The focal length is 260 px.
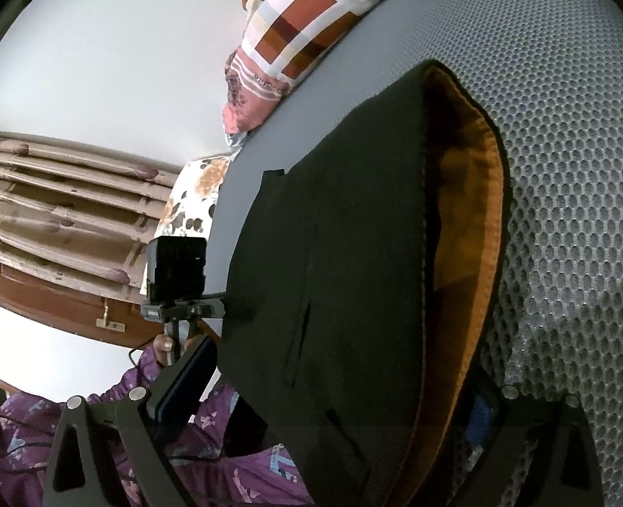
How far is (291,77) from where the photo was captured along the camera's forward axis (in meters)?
0.365

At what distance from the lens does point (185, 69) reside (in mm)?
461

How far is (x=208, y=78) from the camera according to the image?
49.4cm

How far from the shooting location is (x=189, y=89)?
0.520 m

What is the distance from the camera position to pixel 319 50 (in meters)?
0.319

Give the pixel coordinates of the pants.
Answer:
(344,272)

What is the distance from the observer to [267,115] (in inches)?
17.90

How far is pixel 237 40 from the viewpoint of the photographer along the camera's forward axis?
40.1 centimetres
